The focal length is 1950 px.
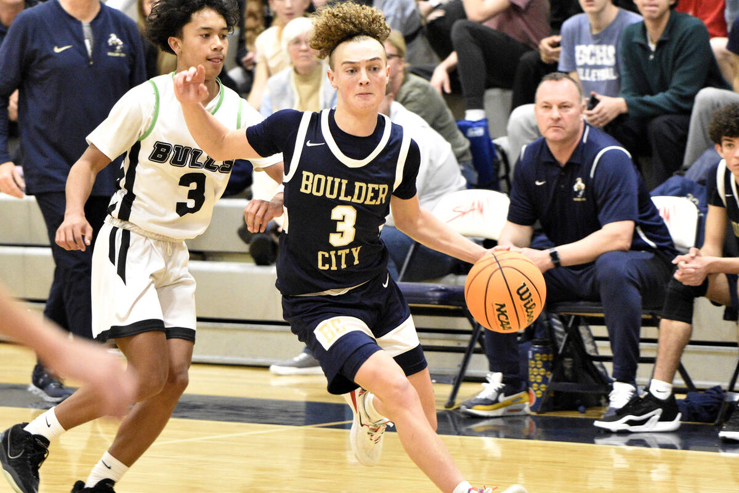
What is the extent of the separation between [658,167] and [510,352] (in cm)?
257

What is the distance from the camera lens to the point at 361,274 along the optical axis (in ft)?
22.9

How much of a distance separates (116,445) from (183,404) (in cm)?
392

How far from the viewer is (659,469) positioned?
26.4 ft

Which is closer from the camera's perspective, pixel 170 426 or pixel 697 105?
pixel 170 426

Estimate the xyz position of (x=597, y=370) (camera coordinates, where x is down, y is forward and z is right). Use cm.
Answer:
(70, 1108, 130)

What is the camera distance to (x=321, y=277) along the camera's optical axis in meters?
6.90

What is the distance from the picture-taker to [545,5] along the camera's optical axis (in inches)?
586

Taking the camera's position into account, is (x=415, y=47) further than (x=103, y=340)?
Yes

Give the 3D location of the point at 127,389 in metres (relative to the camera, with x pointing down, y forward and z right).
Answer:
(0.26, 3.48, -0.43)

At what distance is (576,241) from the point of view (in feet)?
34.8

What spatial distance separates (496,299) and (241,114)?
124 cm

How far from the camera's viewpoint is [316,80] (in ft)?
44.9

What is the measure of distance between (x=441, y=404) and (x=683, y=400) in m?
1.45

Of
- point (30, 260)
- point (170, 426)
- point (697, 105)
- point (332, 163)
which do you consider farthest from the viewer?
point (30, 260)

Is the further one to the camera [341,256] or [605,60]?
[605,60]

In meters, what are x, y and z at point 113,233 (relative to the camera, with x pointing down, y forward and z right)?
(-0.05, 7.41, -0.98)

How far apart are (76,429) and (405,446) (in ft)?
13.8

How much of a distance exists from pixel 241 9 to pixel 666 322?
22.1 ft

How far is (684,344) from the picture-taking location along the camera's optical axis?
9930 millimetres

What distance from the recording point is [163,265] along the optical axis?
289 inches

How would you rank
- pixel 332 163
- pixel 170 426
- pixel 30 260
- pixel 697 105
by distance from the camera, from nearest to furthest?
pixel 332 163 → pixel 170 426 → pixel 697 105 → pixel 30 260

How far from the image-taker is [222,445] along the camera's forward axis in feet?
29.2
